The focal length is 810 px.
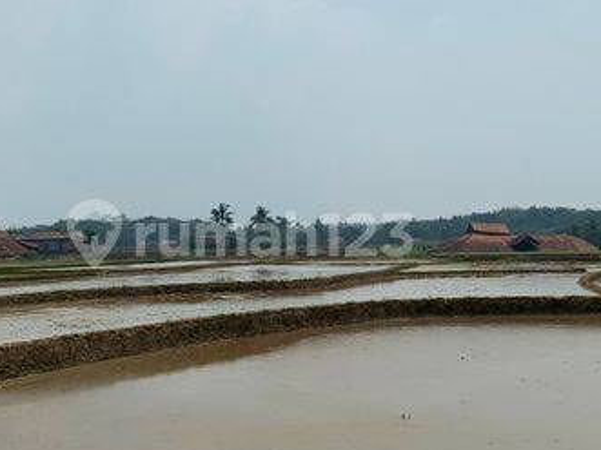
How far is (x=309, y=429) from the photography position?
9719mm

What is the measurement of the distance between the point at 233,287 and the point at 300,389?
1501cm

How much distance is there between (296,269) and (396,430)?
2927cm

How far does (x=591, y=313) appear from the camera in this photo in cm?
2086

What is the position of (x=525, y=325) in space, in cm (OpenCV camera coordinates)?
(521, 236, 1933)

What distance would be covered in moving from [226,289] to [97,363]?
40.3 feet

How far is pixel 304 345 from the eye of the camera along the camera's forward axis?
16.7 metres

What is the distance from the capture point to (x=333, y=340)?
57.1 ft

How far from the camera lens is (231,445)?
9056 millimetres

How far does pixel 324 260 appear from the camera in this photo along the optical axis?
4904 cm

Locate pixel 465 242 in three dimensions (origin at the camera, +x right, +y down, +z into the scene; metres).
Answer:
(11.66, 1.26, 58.86)

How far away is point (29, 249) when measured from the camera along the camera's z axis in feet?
202

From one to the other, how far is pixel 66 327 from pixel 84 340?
236 cm

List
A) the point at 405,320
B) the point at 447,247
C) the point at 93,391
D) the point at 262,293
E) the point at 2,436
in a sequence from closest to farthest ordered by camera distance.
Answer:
the point at 2,436
the point at 93,391
the point at 405,320
the point at 262,293
the point at 447,247

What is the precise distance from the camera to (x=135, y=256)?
56813 millimetres

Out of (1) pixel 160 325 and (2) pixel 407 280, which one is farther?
(2) pixel 407 280

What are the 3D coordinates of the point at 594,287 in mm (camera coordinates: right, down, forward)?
(9084, 1961, 25977)

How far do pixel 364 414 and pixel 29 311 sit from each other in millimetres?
12648

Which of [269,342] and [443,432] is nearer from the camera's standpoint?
[443,432]

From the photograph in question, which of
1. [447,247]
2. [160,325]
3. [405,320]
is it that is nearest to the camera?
[160,325]

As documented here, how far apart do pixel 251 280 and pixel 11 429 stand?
20.3 meters

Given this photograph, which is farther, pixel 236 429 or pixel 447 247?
pixel 447 247

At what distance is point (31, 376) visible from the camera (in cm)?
1328
